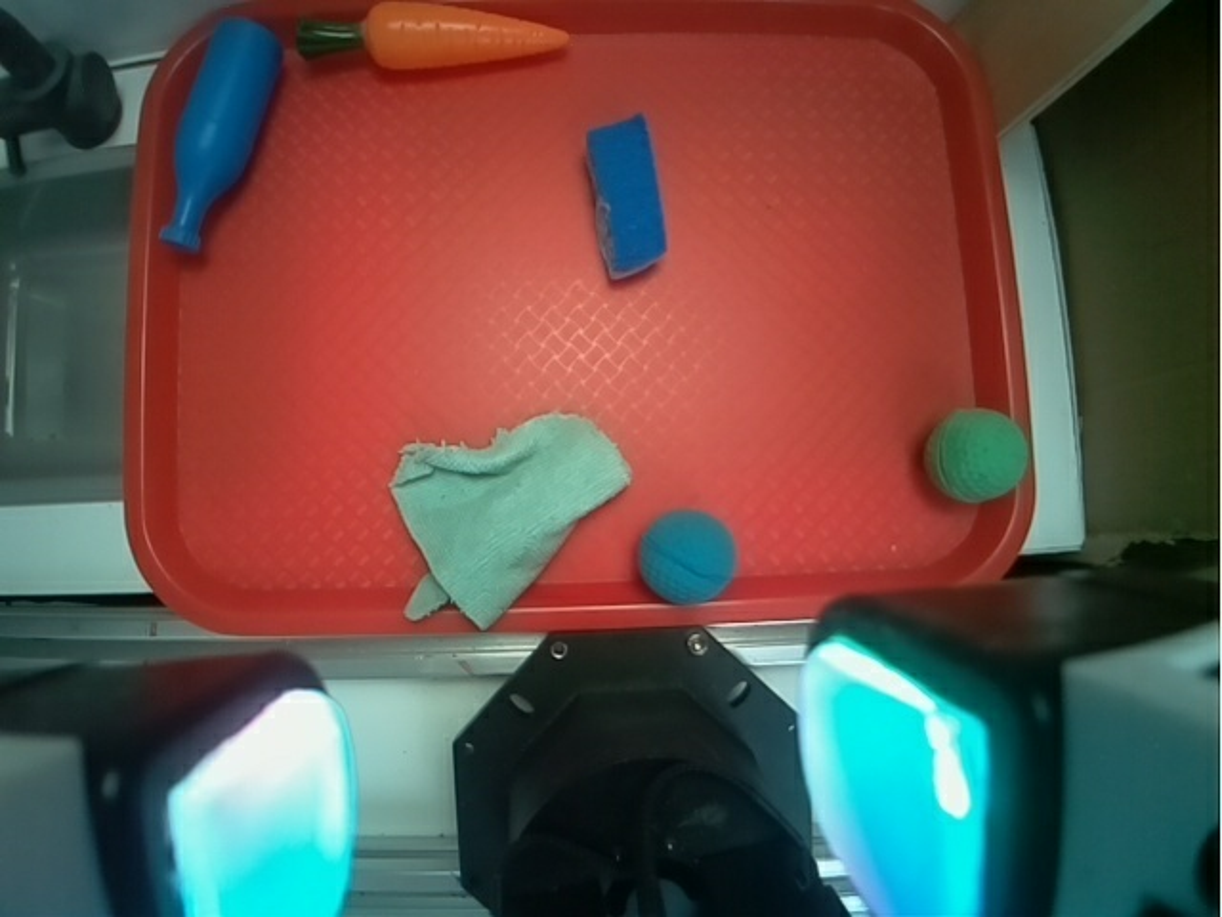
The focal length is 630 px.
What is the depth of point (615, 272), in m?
0.277
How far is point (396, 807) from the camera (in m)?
0.276
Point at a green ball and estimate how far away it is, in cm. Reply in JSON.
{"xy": [976, 455], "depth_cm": 26.8}
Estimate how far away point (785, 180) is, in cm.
29.9
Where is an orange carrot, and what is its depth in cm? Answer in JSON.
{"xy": [449, 33], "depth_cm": 28.0}
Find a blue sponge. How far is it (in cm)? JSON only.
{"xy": [627, 193], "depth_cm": 27.3}
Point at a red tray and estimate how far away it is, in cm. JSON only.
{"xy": [344, 344], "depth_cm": 28.8}
